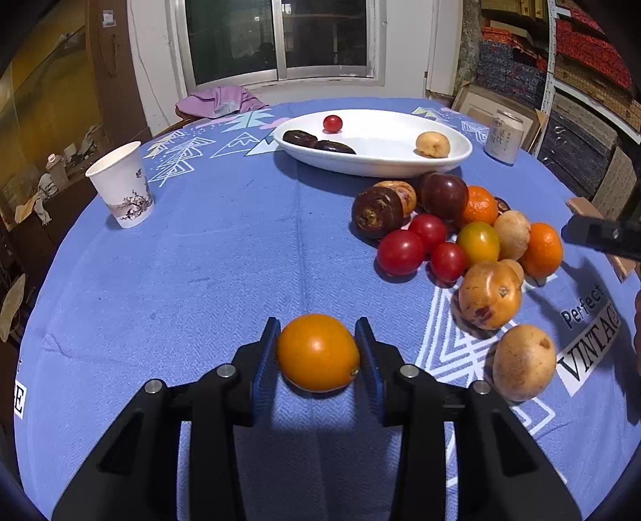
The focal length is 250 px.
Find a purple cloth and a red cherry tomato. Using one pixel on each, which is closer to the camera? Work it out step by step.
Purple cloth: at (212, 103), depth ≈ 84.7 cm
Red cherry tomato: at (401, 250), depth ≈ 15.0 cm
Depths: 15.0 < 84.7
Closer to the camera: red cherry tomato
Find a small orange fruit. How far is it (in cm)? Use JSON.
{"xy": [317, 351], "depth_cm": 9.6}
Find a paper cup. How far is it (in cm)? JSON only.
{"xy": [119, 178], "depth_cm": 18.0}
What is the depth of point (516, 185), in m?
0.264
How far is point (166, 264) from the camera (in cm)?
18.1
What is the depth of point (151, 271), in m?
0.176
